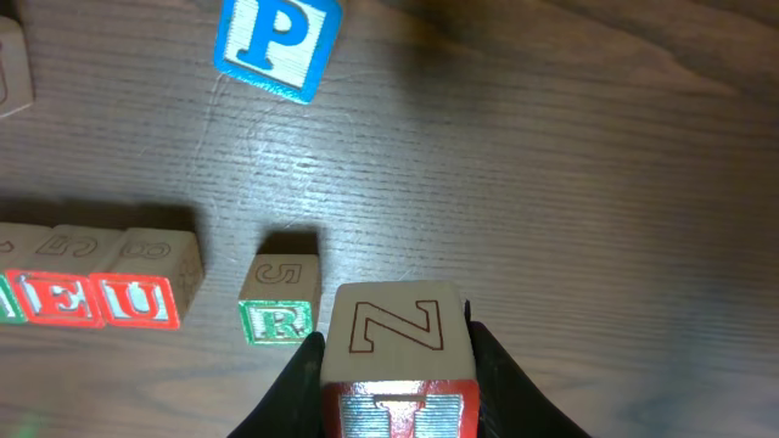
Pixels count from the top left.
For a two-finger grasp, how wide is the cube at (282, 287)?
[1] 3.3 centimeters [2] 1.9 centimeters [3] 5.6 centimeters

1

What's the camera depth reading for the cube at (282, 287)?
[1] 16.7 centimeters [2] 29.1 centimeters

1

